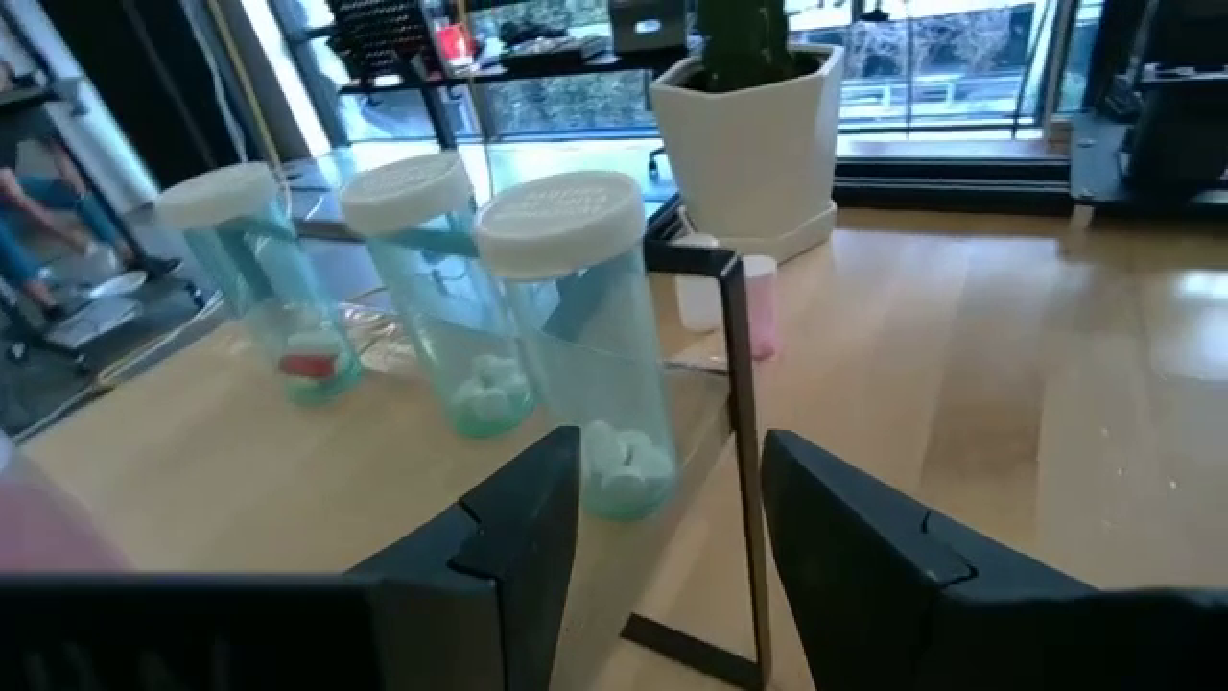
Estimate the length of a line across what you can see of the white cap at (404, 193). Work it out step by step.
True size ≈ 2.5 cm
Endpoints: (345, 213), (465, 173)
Size in pixels = √((465 - 345)² + (213 - 173)²) = 126 px
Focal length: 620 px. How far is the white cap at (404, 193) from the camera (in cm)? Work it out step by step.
Depth = focal length · true size / size in pixels = 620 · 2.5 / 126 = 12.3 cm
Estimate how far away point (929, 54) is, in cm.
279.5
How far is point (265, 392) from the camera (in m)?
0.188
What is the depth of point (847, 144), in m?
0.661
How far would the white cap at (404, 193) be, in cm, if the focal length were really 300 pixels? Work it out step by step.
Depth = focal length · true size / size in pixels = 300 · 2.5 / 126 = 6.0 cm
